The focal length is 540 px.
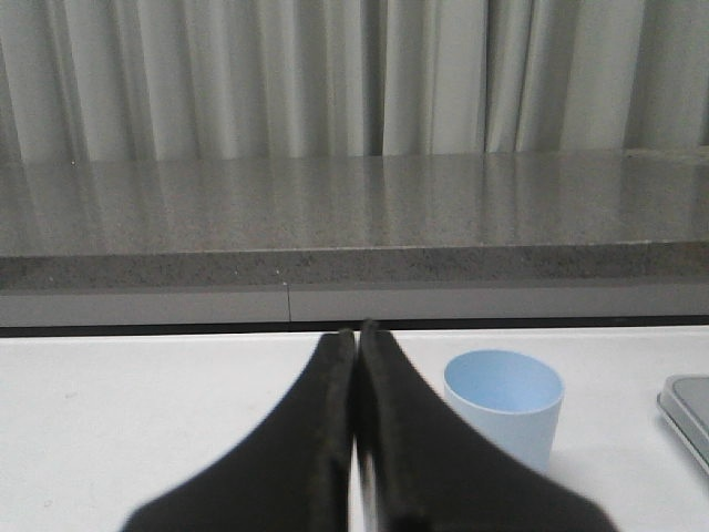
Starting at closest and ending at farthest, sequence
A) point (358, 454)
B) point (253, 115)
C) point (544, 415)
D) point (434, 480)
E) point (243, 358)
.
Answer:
point (434, 480), point (358, 454), point (544, 415), point (243, 358), point (253, 115)

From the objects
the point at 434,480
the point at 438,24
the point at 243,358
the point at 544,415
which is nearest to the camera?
the point at 434,480

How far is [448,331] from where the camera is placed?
0.598 metres

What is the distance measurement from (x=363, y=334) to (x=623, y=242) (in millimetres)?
516

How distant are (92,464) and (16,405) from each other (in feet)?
0.428

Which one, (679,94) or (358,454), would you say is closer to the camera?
(358,454)

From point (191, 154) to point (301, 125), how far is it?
0.868ft

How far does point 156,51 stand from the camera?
1102 mm

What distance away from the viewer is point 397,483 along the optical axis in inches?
2.56

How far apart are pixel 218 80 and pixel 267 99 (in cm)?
10.3

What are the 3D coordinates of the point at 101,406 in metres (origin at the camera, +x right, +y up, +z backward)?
(-0.224, -0.145, -0.483)

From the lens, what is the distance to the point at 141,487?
388mm

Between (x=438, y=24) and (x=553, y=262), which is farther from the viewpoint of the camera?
(x=438, y=24)

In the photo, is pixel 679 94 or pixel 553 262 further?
pixel 679 94

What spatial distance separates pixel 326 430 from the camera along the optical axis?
78 millimetres

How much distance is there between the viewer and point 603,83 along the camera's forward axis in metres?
1.124

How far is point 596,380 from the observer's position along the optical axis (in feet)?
1.630

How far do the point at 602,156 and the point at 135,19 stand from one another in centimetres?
96.6

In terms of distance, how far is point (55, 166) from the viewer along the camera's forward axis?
1.163 m

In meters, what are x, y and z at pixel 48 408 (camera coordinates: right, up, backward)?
(-0.270, -0.147, -0.481)

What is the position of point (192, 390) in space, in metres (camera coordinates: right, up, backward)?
(-0.150, -0.137, -0.501)

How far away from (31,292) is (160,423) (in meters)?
0.256

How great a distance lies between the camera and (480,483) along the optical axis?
6.3 cm
